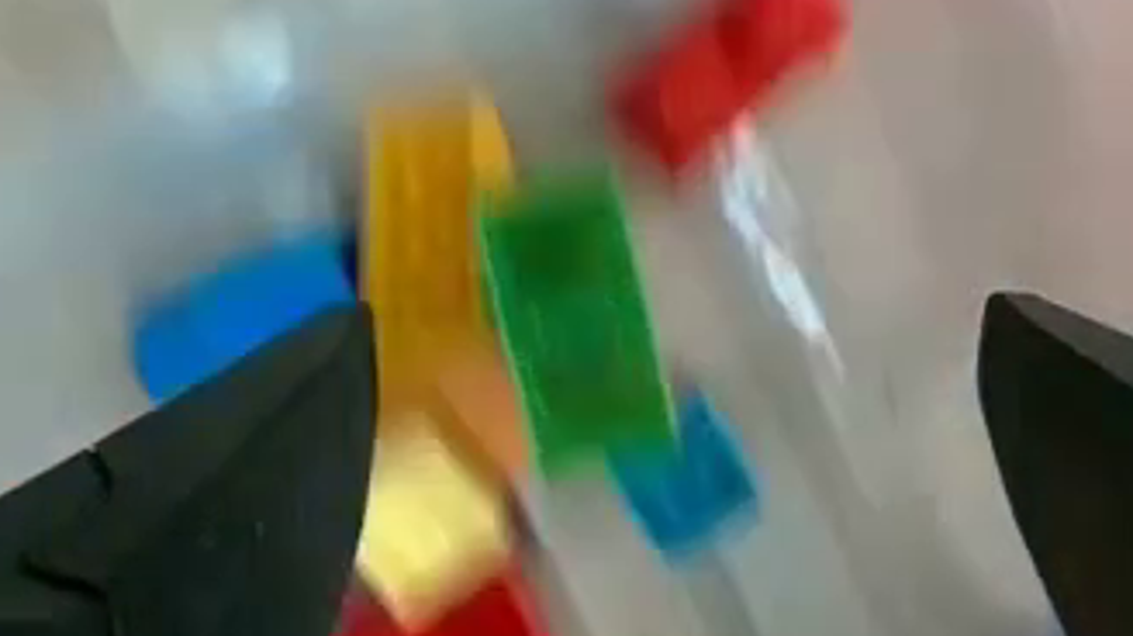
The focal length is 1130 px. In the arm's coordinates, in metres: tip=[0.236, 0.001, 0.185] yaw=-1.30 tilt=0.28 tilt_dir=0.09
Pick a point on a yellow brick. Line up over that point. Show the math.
Yellow brick: pixel (433, 537)
Spot straight below the gripper: (617, 204)
Offset right in the picture ≈ -0.043 m
Offset up in the picture ≈ -0.083 m
Picture right, in the arm's axes = (cos(yaw), sin(yaw)) = (cos(-1.30), sin(-1.30)) = (0.267, -0.964)
Picture up, in the arm's axes = (-sin(yaw), cos(yaw)) = (0.964, 0.267)
Move = offset right × picture right + offset up × picture up = -0.043 × (0.267, -0.964) + (-0.083) × (0.964, 0.267) = (-0.091, 0.019) m
New position = tip + move = (0.236, 0.001) + (-0.091, 0.019) = (0.145, 0.020) m
Length of the move = √((-0.091)² + 0.019²) = 0.093 m
Already lined up (within 0.02 m)? 0.093 ≥ 0.02, so no
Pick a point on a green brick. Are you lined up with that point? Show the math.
Green brick: pixel (554, 226)
Spot straight below the gripper: (617, 204)
Offset right in the picture ≈ -0.014 m
Offset up in the picture ≈ -0.004 m
Picture right, in the arm's axes = (cos(yaw), sin(yaw)) = (cos(-1.30), sin(-1.30)) = (0.267, -0.964)
Picture up, in the arm's axes = (-sin(yaw), cos(yaw)) = (0.964, 0.267)
Move = offset right × picture right + offset up × picture up = -0.014 × (0.267, -0.964) + (-0.004) × (0.964, 0.267) = (-0.008, 0.012) m
New position = tip + move = (0.236, 0.001) + (-0.008, 0.012) = (0.228, 0.013) m
Length of the move = √((-0.008)² + 0.012²) = 0.014 m
Lined up (within 0.02 m)? 0.014 < 0.02, so yes
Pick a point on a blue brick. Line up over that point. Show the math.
Blue brick: pixel (284, 281)
Spot straight below the gripper: (617, 204)
Offset right in the picture ≈ -0.078 m
Offset up in the picture ≈ -0.021 m
Picture right, in the arm's axes = (cos(yaw), sin(yaw)) = (cos(-1.30), sin(-1.30)) = (0.267, -0.964)
Picture up, in the arm's axes = (-sin(yaw), cos(yaw)) = (0.964, 0.267)
Move = offset right × picture right + offset up × picture up = -0.078 × (0.267, -0.964) + (-0.021) × (0.964, 0.267) = (-0.041, 0.070) m
New position = tip + move = (0.236, 0.001) + (-0.041, 0.070) = (0.195, 0.071) m
Length of the move = √((-0.041)² + 0.070²) = 0.081 m
Already lined up (within 0.02 m)? 0.081 ≥ 0.02, so no
